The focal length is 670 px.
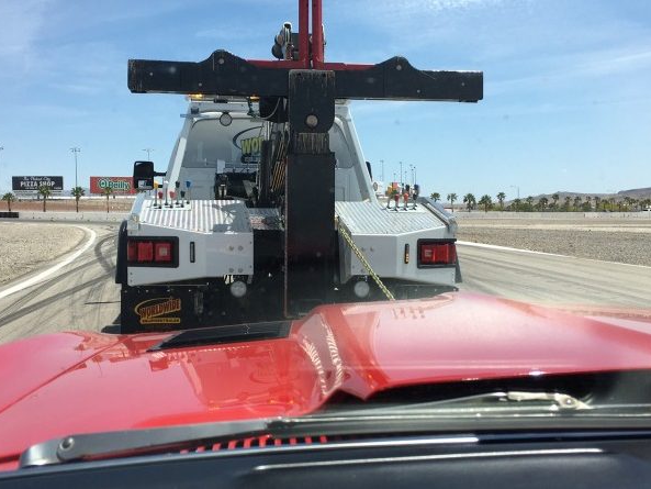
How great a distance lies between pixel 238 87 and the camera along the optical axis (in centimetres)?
439

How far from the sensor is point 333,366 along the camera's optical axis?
6.55 feet

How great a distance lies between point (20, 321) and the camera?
7611 millimetres

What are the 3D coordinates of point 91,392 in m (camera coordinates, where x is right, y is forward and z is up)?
(-0.71, 2.00, -0.45)

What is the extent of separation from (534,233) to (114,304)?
26430 millimetres

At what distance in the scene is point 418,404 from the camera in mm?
1613

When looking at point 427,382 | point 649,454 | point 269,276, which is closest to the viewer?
point 649,454

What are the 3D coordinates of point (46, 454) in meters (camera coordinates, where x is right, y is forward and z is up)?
(-0.57, 1.34, -0.43)

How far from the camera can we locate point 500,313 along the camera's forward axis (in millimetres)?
2500

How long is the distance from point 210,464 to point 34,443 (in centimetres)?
56

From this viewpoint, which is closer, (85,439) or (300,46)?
(85,439)

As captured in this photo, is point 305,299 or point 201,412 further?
point 305,299

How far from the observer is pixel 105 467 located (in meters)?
1.25

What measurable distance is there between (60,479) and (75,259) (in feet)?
52.9

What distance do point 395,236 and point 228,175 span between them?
3443 mm

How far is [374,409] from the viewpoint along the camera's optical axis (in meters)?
1.60

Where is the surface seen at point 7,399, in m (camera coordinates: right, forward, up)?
(-1.00, 2.05, -0.48)

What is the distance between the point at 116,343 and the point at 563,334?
191 centimetres

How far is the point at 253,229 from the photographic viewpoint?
5.07 m

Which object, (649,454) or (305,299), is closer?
(649,454)

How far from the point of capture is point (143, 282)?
16.3 feet

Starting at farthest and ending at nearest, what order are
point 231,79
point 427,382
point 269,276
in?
point 269,276 > point 231,79 > point 427,382

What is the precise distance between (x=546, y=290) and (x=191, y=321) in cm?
702
